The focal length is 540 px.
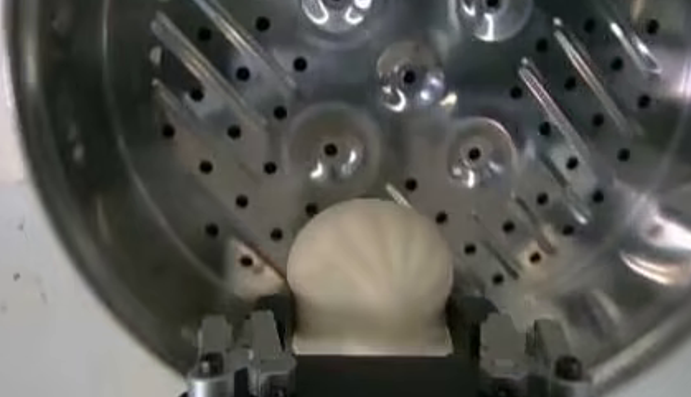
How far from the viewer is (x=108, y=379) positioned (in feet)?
1.560

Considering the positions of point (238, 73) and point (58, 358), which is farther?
point (58, 358)

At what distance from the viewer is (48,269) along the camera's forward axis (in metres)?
0.438

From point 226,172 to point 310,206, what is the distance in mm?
47

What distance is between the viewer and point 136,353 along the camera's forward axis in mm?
468

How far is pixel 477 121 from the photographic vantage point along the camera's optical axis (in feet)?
0.881

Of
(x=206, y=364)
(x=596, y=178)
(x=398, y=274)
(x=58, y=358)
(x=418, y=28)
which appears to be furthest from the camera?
(x=58, y=358)

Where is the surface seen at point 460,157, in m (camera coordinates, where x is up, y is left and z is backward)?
(0.021, -0.058, -0.274)

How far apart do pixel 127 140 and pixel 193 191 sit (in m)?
0.040

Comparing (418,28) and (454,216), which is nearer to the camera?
(418,28)

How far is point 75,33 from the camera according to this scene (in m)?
0.214

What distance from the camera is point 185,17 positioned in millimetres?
245

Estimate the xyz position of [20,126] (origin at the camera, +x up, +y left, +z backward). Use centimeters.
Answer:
(2.5, 11.1, -18.2)

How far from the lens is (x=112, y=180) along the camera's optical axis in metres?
0.238

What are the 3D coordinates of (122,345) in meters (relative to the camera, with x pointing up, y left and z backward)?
(-0.125, 0.191, -0.465)

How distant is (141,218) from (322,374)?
0.436 ft

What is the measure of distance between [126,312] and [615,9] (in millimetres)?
256

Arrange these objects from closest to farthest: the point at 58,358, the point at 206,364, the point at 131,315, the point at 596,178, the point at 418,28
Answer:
the point at 206,364 < the point at 131,315 < the point at 418,28 < the point at 596,178 < the point at 58,358

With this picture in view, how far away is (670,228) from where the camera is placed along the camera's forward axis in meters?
0.262

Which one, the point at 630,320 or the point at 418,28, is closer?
the point at 630,320

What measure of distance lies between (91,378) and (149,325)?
0.323 m

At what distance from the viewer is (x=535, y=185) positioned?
11.08 inches

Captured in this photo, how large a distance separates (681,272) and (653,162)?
69 millimetres
